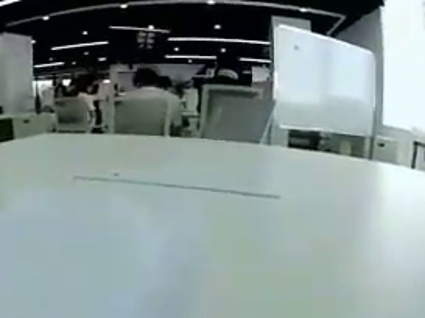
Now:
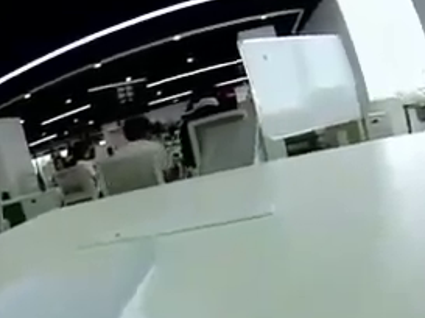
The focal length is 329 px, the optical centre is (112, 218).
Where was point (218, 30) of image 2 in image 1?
[254, 8]
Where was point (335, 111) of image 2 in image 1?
[347, 121]
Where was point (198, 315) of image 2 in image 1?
[196, 278]
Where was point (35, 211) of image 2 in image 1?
[25, 131]
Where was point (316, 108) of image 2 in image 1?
[330, 112]
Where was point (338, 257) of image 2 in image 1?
[338, 261]
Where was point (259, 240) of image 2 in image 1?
[261, 219]
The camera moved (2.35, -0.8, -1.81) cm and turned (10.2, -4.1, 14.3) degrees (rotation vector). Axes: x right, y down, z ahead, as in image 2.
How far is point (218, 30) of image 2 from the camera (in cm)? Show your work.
Same point in image 1: (254, 8)
Lens distortion: too large to triangulate
Depth ~ 490.9 cm
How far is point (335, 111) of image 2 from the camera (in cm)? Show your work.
Same point in image 1: (347, 121)
Lens distortion: too large to triangulate
Depth ~ 169.1 cm
